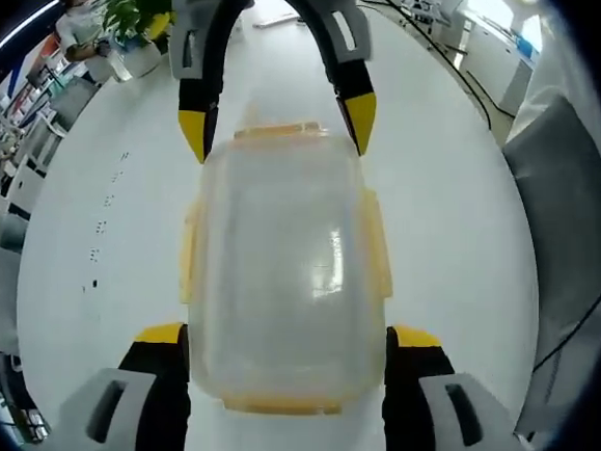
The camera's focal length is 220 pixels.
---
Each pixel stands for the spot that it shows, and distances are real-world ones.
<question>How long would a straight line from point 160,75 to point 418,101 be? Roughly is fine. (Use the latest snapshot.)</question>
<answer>around 59 cm</answer>
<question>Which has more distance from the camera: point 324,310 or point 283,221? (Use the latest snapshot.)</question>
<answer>point 283,221</answer>
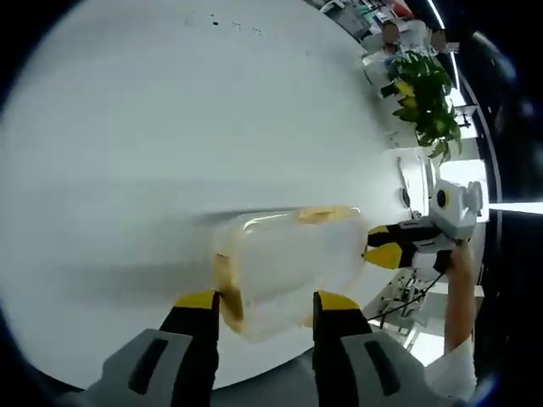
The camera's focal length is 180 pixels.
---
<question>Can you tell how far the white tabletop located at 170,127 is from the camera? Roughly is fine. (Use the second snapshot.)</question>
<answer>around 15 cm</answer>
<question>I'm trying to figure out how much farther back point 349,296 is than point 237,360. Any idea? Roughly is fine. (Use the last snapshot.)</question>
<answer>around 13 cm</answer>
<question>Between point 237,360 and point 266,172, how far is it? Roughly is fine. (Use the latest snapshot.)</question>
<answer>around 26 cm</answer>
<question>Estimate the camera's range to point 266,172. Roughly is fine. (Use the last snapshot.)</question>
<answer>around 21 cm</answer>
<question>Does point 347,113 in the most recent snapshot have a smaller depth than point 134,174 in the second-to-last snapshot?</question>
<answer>nope</answer>
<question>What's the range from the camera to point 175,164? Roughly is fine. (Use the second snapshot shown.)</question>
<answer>around 16 cm</answer>
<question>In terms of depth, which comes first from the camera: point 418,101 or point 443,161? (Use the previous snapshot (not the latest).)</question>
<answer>point 443,161</answer>
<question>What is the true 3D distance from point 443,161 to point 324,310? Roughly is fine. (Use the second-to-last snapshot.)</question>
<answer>around 22 cm</answer>
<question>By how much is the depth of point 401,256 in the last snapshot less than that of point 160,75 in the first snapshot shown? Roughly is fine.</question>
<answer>23 cm</answer>
